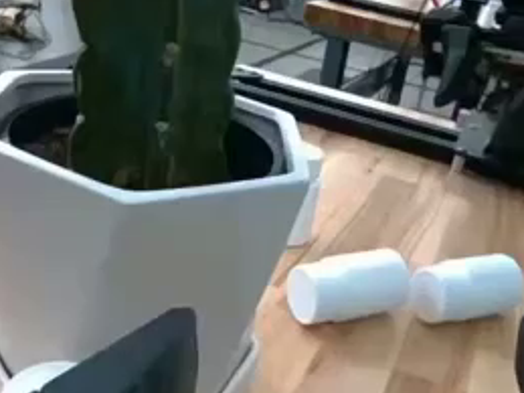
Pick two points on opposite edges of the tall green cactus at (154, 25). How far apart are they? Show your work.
Physical size ≈ 5.9 cm
Opposite edges: (78, 25), (238, 26)
Size in pixels = √((238 − 78)² + (26 − 25)²) = 160 px
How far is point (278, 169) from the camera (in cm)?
26.0
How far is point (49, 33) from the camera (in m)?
4.000
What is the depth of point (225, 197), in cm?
22.0
